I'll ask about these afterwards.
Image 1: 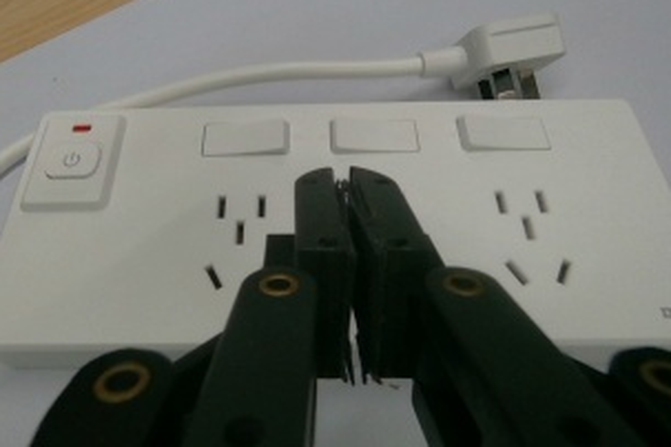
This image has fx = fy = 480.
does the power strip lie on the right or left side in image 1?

left

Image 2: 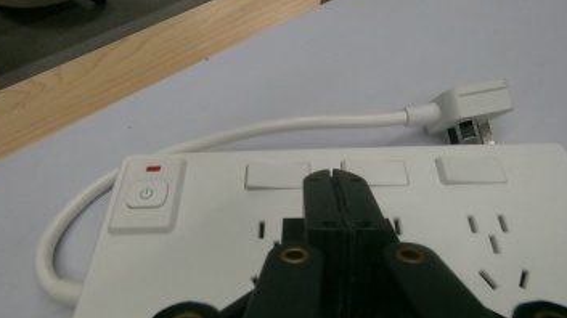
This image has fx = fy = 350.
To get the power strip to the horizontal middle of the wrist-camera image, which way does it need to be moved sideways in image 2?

left

